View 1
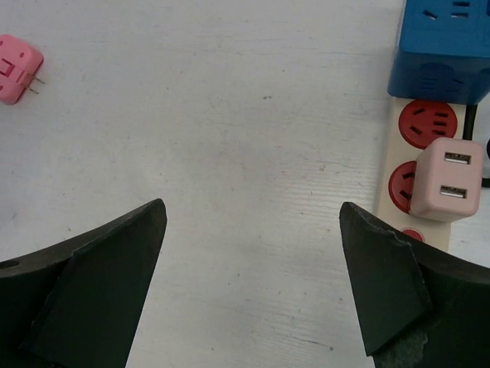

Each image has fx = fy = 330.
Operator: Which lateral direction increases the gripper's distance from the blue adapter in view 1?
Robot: Left
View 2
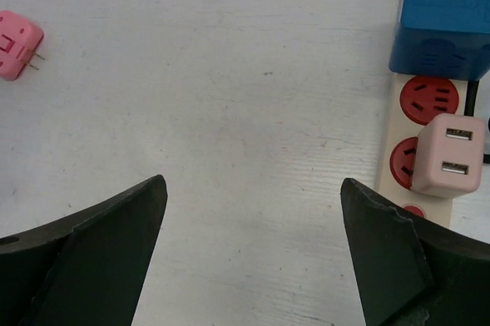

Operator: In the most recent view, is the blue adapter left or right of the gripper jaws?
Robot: Right
